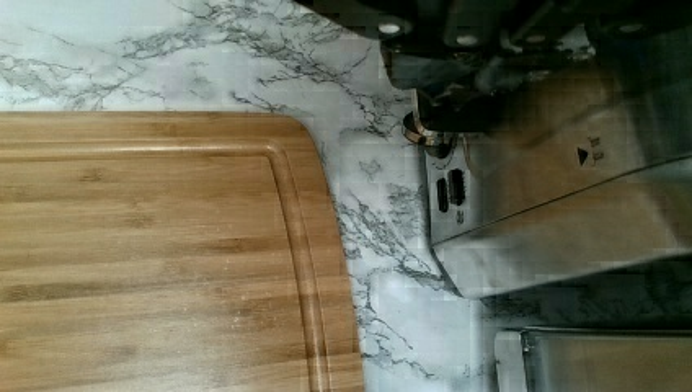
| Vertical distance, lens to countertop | 266 millimetres. |
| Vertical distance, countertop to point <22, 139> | 18 millimetres. |
